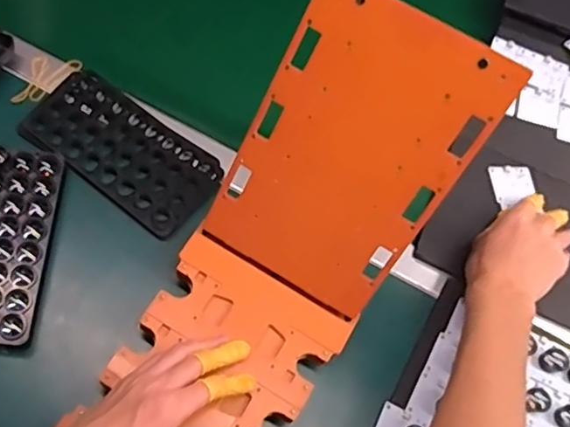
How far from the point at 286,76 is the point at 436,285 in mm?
266

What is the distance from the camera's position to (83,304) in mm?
503

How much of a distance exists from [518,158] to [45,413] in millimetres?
566

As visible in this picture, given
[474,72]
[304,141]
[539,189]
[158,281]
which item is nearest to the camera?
[474,72]

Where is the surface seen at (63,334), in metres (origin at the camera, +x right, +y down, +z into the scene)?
(-0.202, 0.111, 0.487)

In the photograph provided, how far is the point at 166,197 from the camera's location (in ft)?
1.850

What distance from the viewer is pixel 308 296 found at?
514mm

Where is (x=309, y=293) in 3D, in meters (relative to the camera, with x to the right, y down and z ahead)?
(0.022, 0.073, 0.511)

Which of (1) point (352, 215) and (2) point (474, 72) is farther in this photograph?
(1) point (352, 215)

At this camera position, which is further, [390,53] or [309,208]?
[309,208]

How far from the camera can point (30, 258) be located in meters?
0.490

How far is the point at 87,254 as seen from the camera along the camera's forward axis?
525mm

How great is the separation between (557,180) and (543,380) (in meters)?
0.233

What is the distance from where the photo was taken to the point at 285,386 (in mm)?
477

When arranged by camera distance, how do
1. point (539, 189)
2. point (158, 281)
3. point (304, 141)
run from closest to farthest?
1. point (304, 141)
2. point (158, 281)
3. point (539, 189)

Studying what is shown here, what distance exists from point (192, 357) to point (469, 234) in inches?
13.18

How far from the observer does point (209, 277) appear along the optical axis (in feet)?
1.664

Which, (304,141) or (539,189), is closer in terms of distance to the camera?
(304,141)

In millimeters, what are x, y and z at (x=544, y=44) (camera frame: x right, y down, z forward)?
(301, -196, 734)

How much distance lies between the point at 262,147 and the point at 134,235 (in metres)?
0.161

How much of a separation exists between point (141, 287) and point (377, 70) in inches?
10.95

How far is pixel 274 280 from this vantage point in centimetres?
51.8

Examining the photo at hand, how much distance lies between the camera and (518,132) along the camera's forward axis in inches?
27.22
